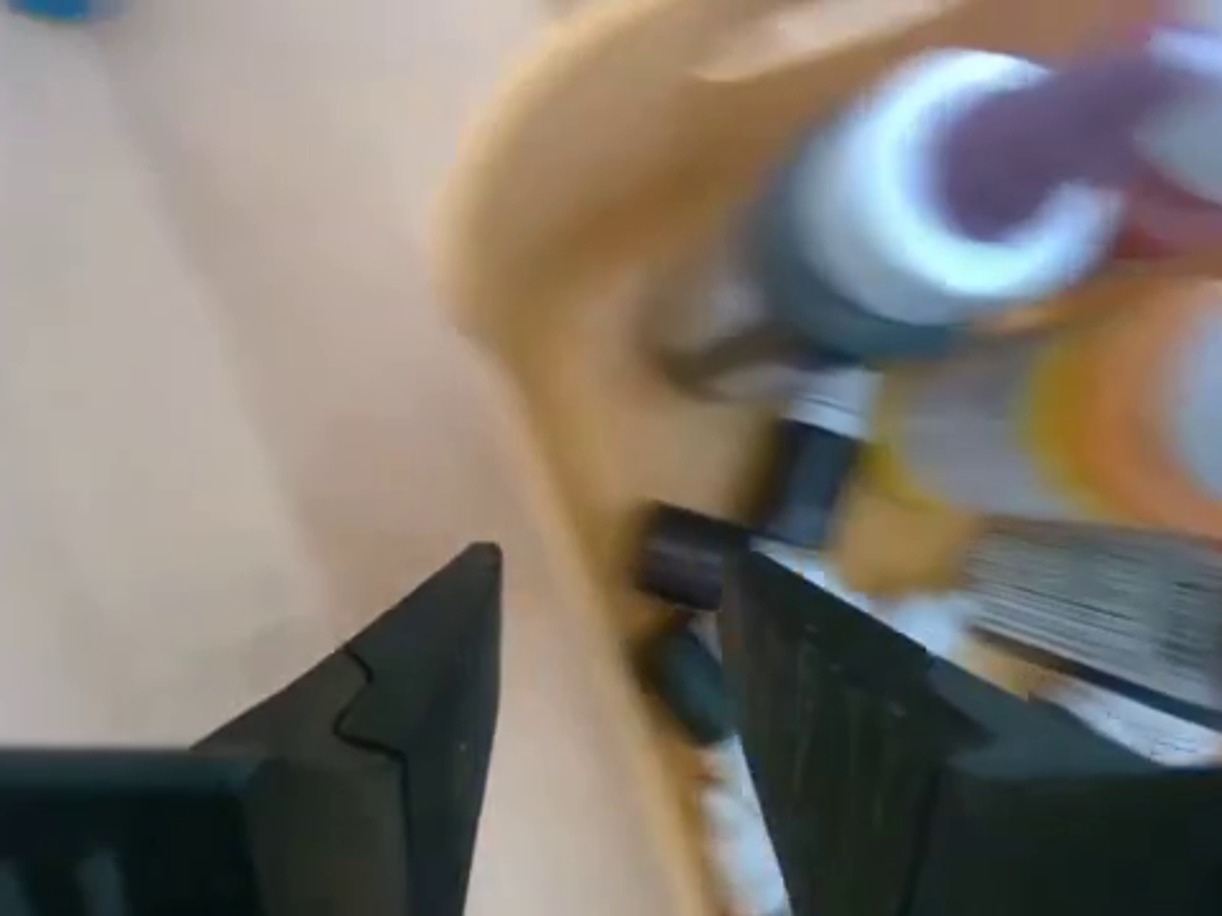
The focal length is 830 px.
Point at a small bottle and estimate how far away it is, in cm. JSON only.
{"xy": [1159, 417], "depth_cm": 10.6}
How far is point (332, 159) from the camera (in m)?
0.181
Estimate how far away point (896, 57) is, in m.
0.144
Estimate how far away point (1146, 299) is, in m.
0.116
